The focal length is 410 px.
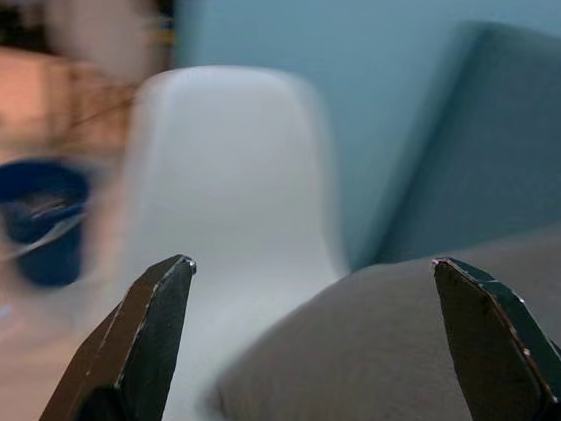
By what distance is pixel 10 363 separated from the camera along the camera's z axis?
860 mm

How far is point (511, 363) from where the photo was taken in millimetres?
73

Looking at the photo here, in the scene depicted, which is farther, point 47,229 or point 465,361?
point 47,229

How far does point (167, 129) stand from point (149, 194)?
79 millimetres

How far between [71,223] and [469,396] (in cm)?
101.3

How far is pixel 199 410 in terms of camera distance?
43.3 centimetres

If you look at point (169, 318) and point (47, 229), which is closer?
point (169, 318)

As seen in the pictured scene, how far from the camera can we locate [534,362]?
0.069 m

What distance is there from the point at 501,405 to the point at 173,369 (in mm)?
69

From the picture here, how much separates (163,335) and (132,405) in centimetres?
1.8

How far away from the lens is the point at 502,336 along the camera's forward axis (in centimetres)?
7.7

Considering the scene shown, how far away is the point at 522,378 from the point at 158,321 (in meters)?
0.069

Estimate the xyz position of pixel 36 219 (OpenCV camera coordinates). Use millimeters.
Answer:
(-530, 20, 907)

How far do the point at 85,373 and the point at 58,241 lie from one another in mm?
1015

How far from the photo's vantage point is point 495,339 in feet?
0.259

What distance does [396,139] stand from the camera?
733mm

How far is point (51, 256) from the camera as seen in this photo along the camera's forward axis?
0.980 metres

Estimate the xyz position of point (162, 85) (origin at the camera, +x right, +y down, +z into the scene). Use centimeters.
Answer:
(-13.4, -14.2, 47.6)

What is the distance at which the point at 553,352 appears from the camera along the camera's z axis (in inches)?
2.81

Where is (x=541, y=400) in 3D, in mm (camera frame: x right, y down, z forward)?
(42, 31, 65)
